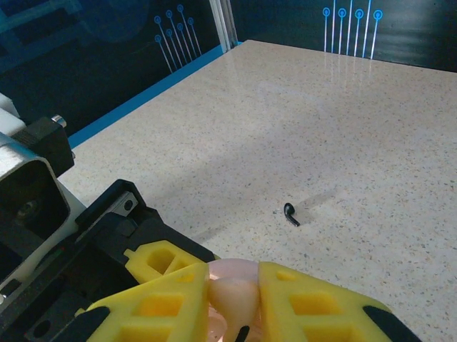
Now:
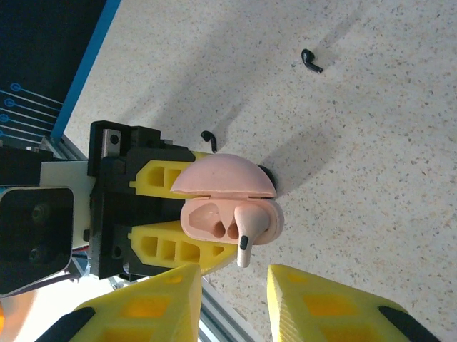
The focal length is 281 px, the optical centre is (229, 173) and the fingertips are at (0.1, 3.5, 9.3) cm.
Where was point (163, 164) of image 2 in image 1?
[175, 251]
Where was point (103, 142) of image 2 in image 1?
[116, 203]
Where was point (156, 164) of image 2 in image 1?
[169, 247]
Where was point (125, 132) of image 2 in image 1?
[138, 204]
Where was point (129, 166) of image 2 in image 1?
[138, 234]
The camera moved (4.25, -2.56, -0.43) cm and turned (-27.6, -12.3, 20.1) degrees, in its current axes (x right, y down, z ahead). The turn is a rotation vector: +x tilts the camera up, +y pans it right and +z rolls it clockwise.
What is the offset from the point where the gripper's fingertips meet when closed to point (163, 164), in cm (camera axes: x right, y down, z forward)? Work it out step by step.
In image 1: (175, 251)
Lens distortion: small
Corrected for the turn = (175, 251) rotated by (27.6, 12.3, -20.1) degrees = (242, 118)
Disparity in x = 242 − 163 = 79 px
Pixels from centre = 242 − 229 = 13 px
Depth = (focal length × move right − pixels from centre × move ahead) ÷ disparity = (281 × 4.25 − 13 × (-0.43)) ÷ 79 = (1194.25 − (-5.59)) ÷ 79 = 1199.84 ÷ 79 = 15.2 cm
Right of the camera = (x − centre x) × depth ÷ focal length = (163 − 229) × 15.2 ÷ 281 = -3.6 cm
Down from the camera = (y − centre y) × depth ÷ focal length = (164 − 173) × 15.2 ÷ 281 = -0.5 cm
From the fingertips = (right, down, depth) − fingertips = (-3.6, -0.5, 15.2) − (0.1, 3.5, 9.3) = (-3.7, -4.0, 5.9) cm
Would the fingertips close on that exact spot? no
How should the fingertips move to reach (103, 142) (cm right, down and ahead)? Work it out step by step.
In image 1: (116, 203)
Lens distortion: small
Corrected for the turn = (116, 203) rotated by (27.6, 12.3, -20.1) degrees = (171, 94)
Disparity in x = 171 − 103 = 68 px
Pixels from centre = 171 − 229 = -58 px
Depth = (focal length × move right − pixels from centre × move ahead) ÷ disparity = (281 × 4.25 − (-58) × (-0.43)) ÷ 68 = (1194.25 − 24.94) ÷ 68 = 1169.31 ÷ 68 = 17.2 cm
Right of the camera = (x − centre x) × depth ÷ focal length = (103 − 229) × 17.2 ÷ 281 = -7.7 cm
Down from the camera = (y − centre y) × depth ÷ focal length = (142 − 173) × 17.2 ÷ 281 = -1.9 cm
From the fingertips = (right, down, depth) − fingertips = (-7.7, -1.9, 17.2) − (0.1, 3.5, 9.3) = (-7.8, -5.4, 7.9) cm
Would the fingertips close on that exact spot? no
